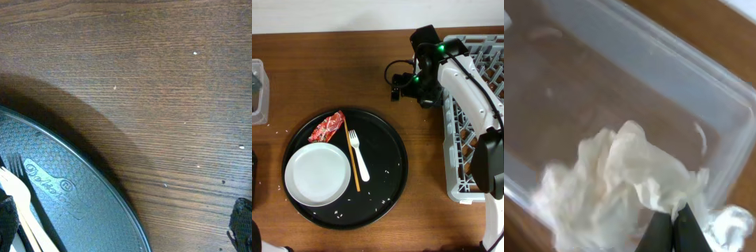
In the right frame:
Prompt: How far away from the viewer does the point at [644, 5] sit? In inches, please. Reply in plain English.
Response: Seen from the camera, the point at [644, 5] lies at a depth of 15.3 inches.

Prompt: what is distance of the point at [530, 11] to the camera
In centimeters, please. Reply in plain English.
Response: The point at [530, 11] sits 36.2 centimeters from the camera.

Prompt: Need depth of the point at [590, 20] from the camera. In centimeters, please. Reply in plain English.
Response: The point at [590, 20] sits 31.4 centimeters from the camera.

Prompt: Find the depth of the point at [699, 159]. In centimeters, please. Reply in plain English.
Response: Seen from the camera, the point at [699, 159] lies at a depth of 30.0 centimeters.

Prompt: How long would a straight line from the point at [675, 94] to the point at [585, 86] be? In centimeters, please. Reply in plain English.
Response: Going straight from the point at [675, 94] to the point at [585, 86] covers 11.6 centimeters.

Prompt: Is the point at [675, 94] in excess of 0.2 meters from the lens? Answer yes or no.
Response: yes

